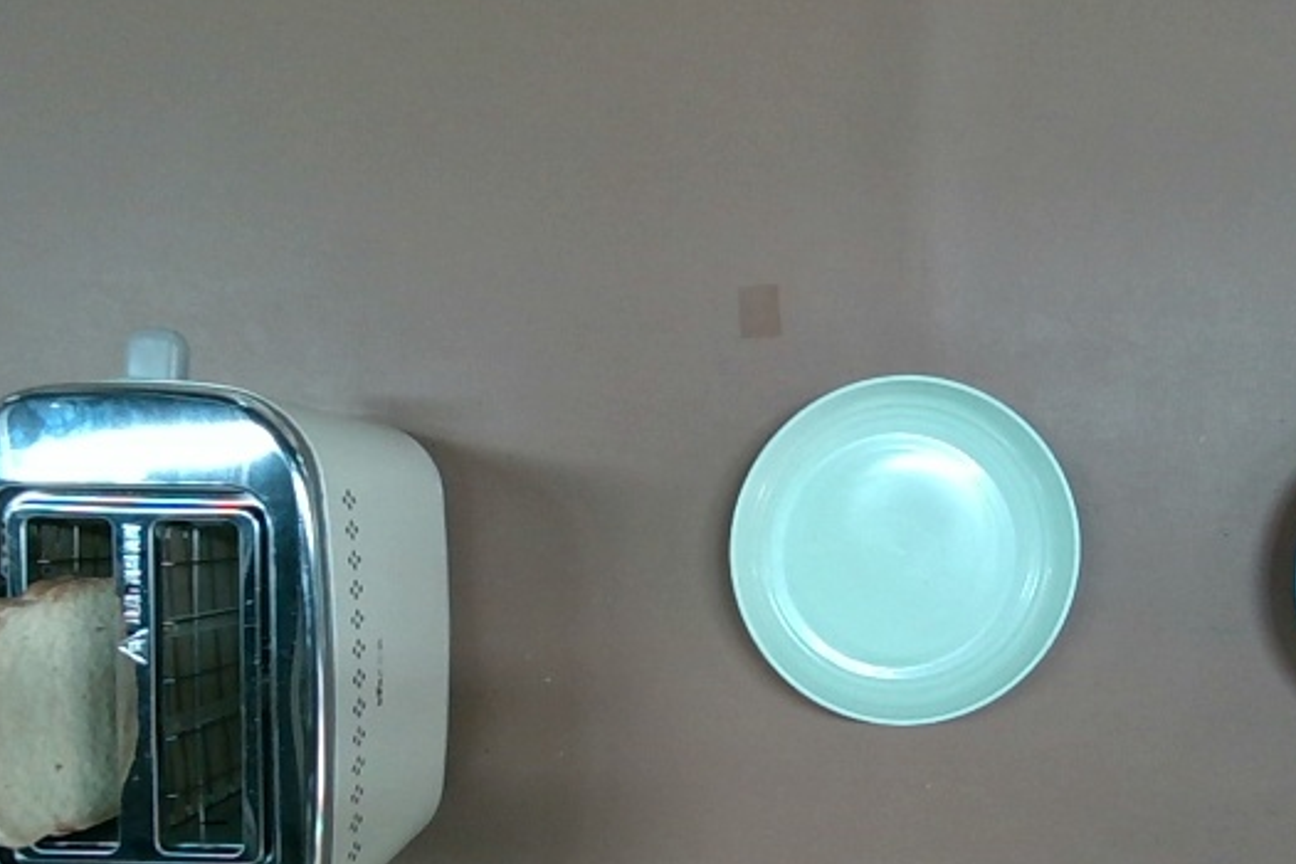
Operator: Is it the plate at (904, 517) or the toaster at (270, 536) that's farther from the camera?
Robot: The plate.
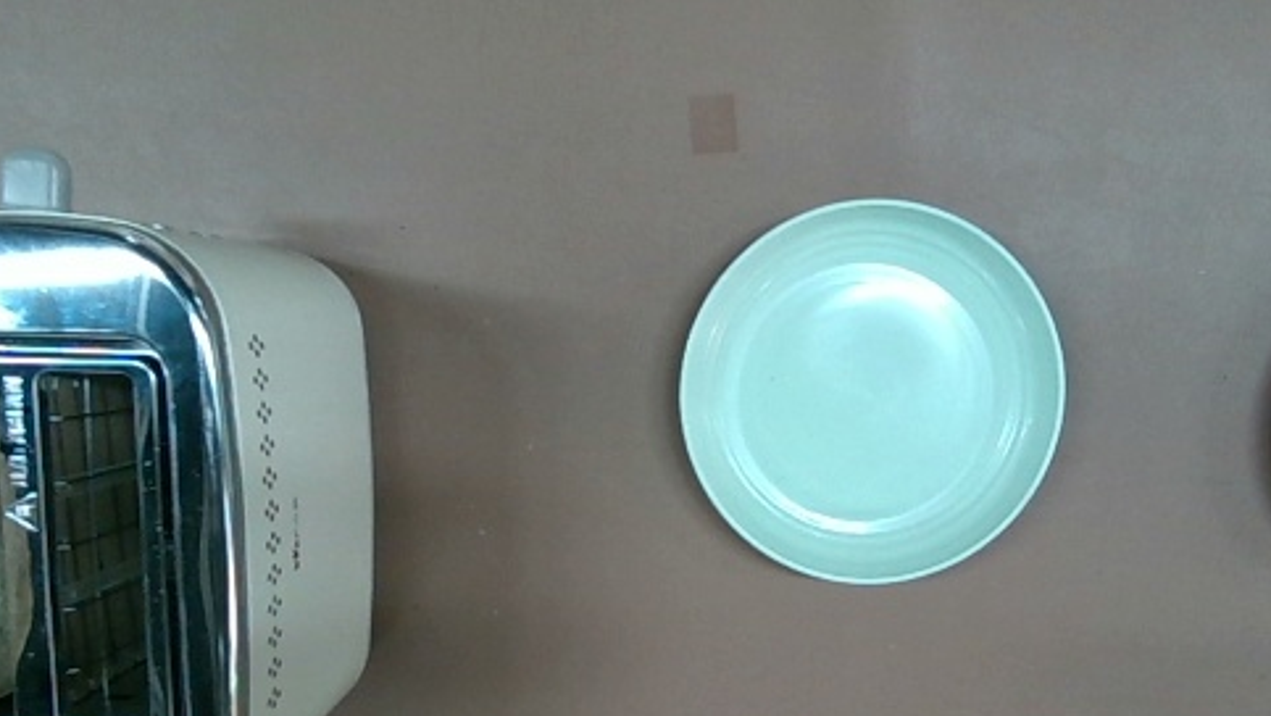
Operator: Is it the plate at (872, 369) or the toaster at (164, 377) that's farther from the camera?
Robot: The plate.
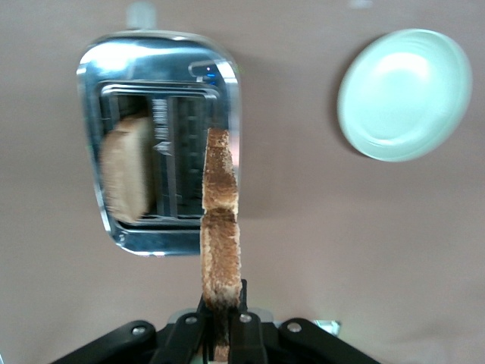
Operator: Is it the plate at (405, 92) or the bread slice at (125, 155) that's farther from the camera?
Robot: The plate.
